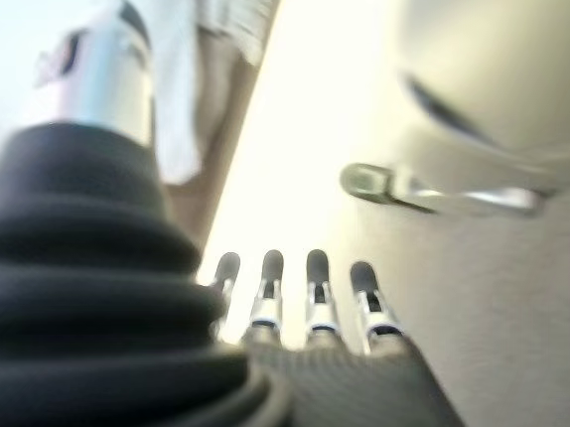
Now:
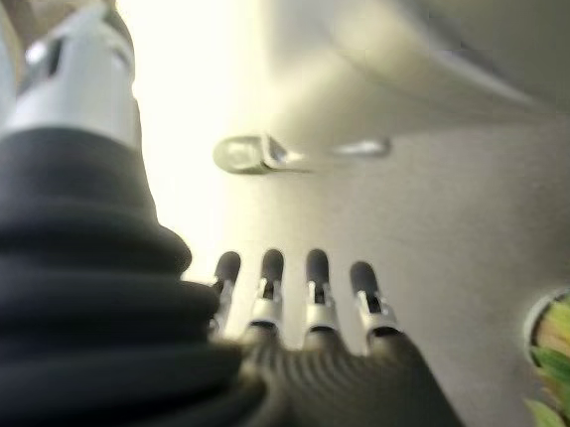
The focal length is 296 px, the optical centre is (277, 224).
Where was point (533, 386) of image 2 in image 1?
out of view
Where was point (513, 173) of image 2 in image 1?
out of view
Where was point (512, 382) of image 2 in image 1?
out of view
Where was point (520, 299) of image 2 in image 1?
out of view
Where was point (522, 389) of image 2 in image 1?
out of view
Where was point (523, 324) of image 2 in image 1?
out of view
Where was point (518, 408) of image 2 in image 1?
out of view
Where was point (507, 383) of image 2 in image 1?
out of view
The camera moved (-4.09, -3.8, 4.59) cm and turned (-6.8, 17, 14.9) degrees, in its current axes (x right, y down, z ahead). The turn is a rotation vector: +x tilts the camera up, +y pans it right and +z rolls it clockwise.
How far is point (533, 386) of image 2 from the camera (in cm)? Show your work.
Same point in image 1: out of view, so can't triangulate
Depth ~ 63.2 cm
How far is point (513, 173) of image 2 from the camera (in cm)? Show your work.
Same point in image 1: out of view, so can't triangulate
Depth ~ 56.0 cm
